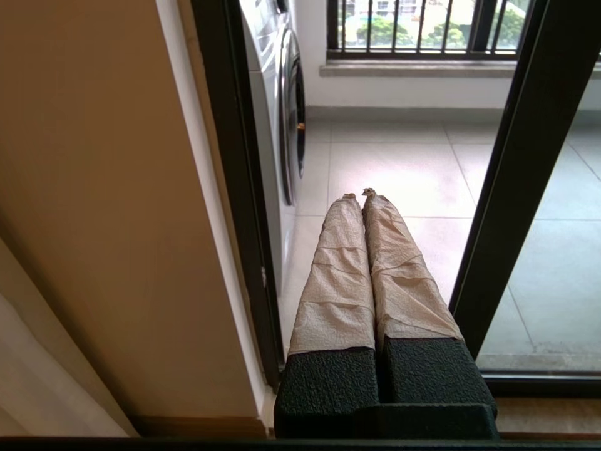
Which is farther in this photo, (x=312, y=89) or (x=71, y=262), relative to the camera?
(x=312, y=89)

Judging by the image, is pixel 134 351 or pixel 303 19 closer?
pixel 134 351

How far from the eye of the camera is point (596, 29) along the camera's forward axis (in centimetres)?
43.9

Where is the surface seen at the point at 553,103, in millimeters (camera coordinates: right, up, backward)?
(322, 156, -495)

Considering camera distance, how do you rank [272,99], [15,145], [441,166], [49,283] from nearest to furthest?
1. [15,145]
2. [49,283]
3. [272,99]
4. [441,166]

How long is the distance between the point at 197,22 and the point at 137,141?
158 millimetres

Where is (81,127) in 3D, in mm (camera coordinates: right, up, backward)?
(-263, 118, -504)

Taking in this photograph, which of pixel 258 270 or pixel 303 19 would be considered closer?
pixel 258 270

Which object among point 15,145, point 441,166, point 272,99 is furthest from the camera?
point 441,166

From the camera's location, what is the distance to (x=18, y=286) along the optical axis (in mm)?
665

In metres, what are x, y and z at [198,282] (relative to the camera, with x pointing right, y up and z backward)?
(-0.163, -0.093, -0.661)

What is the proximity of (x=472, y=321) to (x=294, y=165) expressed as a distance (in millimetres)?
723

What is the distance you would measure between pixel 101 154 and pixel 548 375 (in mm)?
1084

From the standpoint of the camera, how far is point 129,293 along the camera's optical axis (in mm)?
702

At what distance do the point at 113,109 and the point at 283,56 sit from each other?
67.9cm

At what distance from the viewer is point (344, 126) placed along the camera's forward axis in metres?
2.12

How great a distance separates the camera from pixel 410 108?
2.19 metres

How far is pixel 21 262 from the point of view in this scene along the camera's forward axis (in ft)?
2.27

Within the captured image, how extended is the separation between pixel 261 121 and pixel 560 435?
1.00 m

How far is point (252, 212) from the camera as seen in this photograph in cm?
66.7

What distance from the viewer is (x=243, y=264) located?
2.482 feet

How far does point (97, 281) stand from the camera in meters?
0.69

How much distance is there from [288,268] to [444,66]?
1.44 m
